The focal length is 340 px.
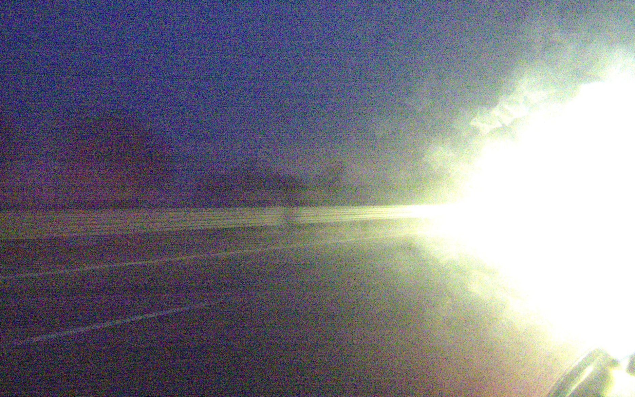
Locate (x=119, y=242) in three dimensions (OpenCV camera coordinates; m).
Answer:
(-6.05, 1.29, 10.26)

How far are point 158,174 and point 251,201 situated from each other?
2094 inches

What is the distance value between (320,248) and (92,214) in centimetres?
675

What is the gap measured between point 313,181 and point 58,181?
11533mm

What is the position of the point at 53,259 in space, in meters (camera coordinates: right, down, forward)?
(-7.24, 1.61, 9.16)

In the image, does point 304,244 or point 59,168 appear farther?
point 59,168

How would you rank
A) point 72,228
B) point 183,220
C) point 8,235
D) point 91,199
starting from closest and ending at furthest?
point 8,235
point 72,228
point 183,220
point 91,199

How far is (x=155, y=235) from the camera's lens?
1165cm

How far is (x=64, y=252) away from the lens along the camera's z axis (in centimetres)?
912

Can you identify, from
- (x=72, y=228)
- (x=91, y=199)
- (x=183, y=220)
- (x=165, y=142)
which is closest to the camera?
(x=72, y=228)

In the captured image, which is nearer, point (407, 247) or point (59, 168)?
point (407, 247)

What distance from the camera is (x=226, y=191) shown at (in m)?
17.0

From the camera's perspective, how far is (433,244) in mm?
11273

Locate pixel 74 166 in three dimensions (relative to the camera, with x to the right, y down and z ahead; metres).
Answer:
(-8.62, -1.09, 11.81)

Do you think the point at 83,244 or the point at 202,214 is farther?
the point at 202,214

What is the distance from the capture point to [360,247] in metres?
10.0

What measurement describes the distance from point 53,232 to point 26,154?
475cm

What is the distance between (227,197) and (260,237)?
4.71m

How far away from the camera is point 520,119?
2.67 metres

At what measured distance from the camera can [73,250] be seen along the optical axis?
9.31 meters

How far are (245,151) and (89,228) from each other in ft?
33.2

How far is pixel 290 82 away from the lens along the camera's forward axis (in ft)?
6.13

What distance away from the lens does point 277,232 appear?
45.9ft
